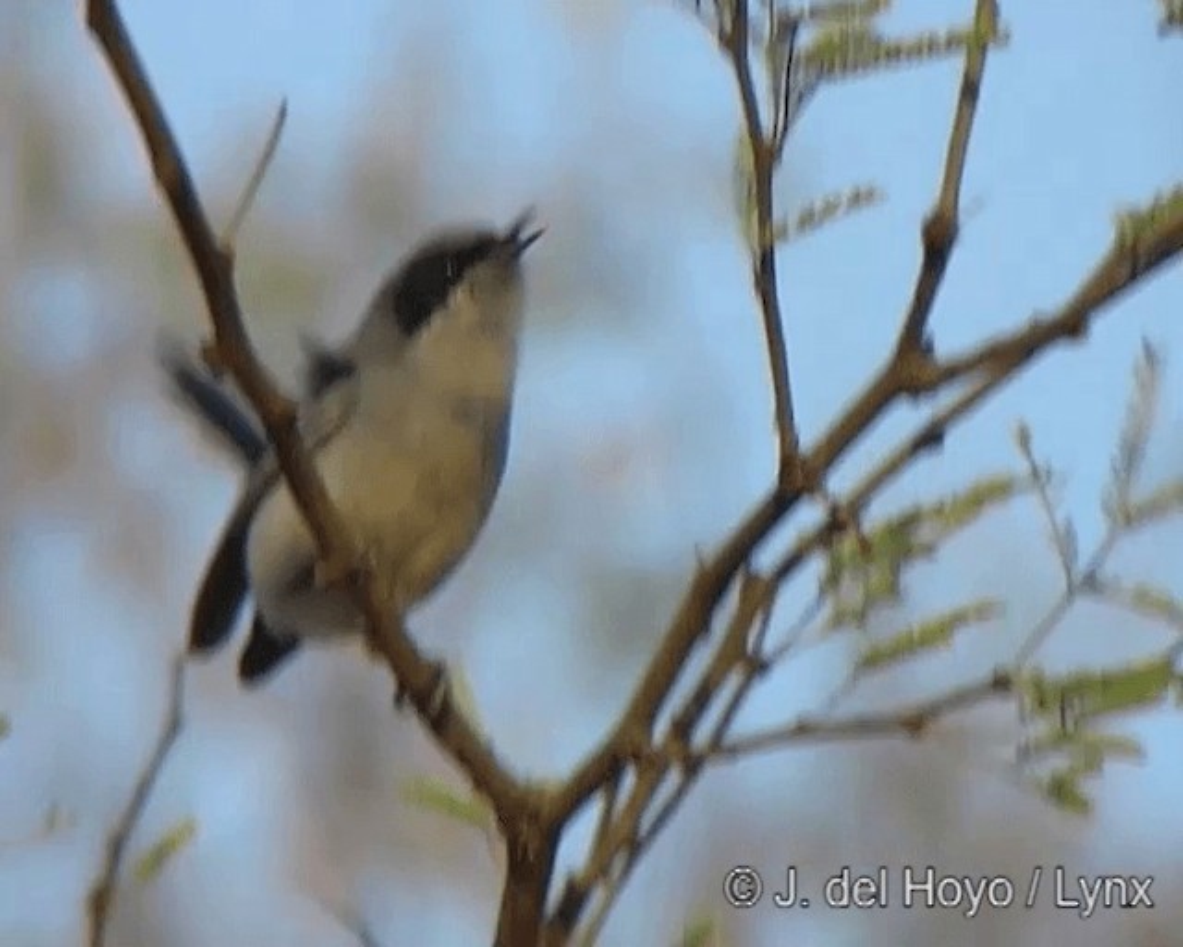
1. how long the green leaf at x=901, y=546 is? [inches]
approx. 1.3 inches
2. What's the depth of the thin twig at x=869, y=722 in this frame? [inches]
approx. 17.4 inches
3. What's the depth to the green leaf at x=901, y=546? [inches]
approx. 18.2 inches
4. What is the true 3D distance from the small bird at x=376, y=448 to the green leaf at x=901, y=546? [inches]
approx. 5.8 inches
